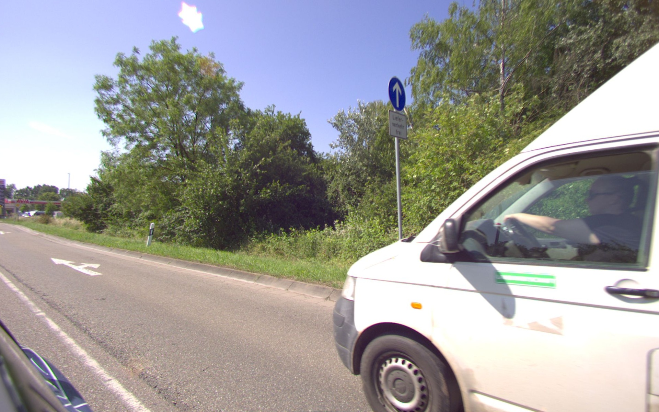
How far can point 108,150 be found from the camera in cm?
1565

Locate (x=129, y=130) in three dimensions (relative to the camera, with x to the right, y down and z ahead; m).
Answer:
(-9.13, -3.36, 16.01)

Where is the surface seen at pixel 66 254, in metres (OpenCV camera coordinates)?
(-9.48, 1.76, 12.58)

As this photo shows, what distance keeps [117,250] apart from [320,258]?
7901mm

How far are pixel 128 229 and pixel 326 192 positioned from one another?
485 inches

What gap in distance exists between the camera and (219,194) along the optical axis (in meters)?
13.7

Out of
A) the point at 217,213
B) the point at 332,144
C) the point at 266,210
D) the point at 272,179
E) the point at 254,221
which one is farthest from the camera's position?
the point at 332,144

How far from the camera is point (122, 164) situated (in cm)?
1841

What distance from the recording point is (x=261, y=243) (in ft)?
42.6

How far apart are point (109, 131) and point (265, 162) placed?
25.4ft

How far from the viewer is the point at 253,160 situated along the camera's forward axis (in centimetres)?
1697

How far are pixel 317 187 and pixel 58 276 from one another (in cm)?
1428

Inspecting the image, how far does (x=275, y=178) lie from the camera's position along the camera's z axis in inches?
710

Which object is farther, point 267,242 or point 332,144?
point 332,144

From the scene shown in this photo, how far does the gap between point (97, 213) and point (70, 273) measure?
22.4 metres

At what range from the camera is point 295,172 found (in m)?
21.0

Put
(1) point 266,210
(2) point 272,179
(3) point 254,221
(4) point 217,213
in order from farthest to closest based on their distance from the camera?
(1) point 266,210, (2) point 272,179, (3) point 254,221, (4) point 217,213

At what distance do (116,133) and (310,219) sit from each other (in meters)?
10.7

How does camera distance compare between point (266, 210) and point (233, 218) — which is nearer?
point (233, 218)

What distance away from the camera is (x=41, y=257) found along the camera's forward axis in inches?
458

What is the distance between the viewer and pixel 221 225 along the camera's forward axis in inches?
588

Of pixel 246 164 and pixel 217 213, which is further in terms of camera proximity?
pixel 246 164

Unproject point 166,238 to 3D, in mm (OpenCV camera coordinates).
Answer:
(-7755, 1603, 16820)
